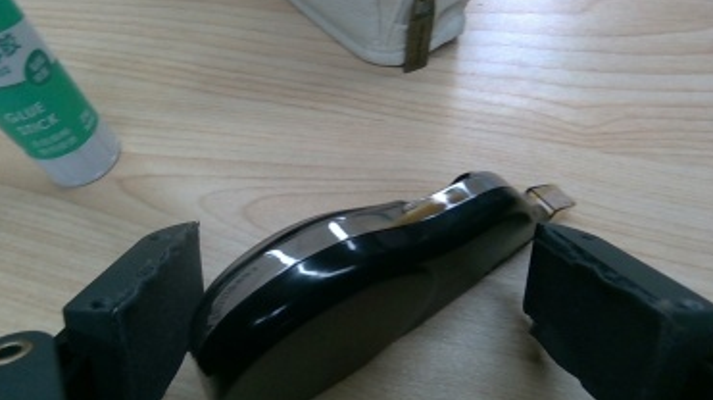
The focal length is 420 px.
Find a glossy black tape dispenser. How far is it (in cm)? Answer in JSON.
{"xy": [335, 287], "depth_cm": 6.5}
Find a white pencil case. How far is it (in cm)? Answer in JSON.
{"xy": [391, 24], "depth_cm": 13.9}
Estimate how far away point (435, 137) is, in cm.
13.7
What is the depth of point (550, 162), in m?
0.128
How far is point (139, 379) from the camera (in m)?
0.066
